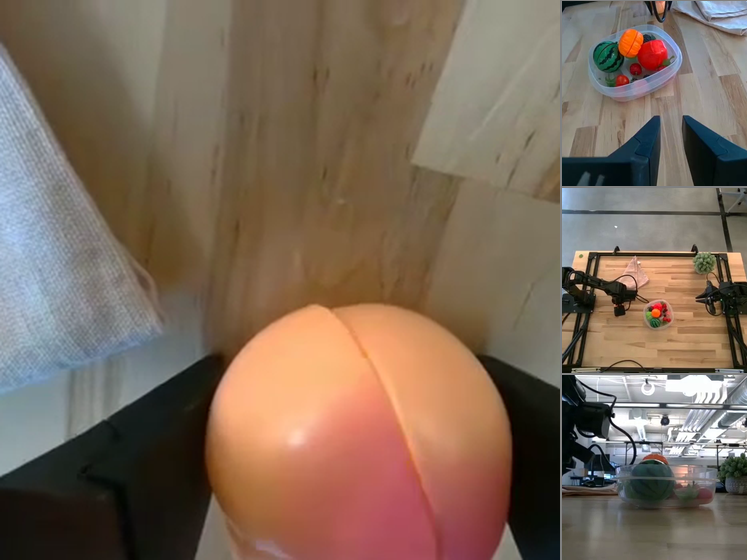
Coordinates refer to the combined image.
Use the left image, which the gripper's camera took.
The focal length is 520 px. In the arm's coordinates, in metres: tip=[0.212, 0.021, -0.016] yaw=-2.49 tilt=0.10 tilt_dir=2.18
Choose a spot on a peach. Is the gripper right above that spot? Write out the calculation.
Peach: at (356, 441)
Spot straight below the gripper: (359, 385)
Error right in the image ≈ -0.004 m
Error up in the image ≈ 0.014 m (measured parallel to the ground, though from here the point appears below the landing spot)
Image right, in the arm's axes = (cos(yaw), sin(yaw)) = (cos(-2.49), sin(-2.49)) = (-0.795, -0.606)
Image up, in the arm's axes = (-sin(yaw), cos(yaw)) = (0.606, -0.795)
Move = error right × image right + error up × image up = -0.004 × (-0.795, -0.606) + 0.014 × (0.606, -0.795) = (0.012, -0.009) m
Goal = tip + move = (0.212, 0.021) + (0.012, -0.009) = (0.224, 0.012) m
Distance to move = √(0.012² + (-0.009)²) = 0.015 m
Lined up (within 0.02 m)? 0.015 < 0.02, so yes
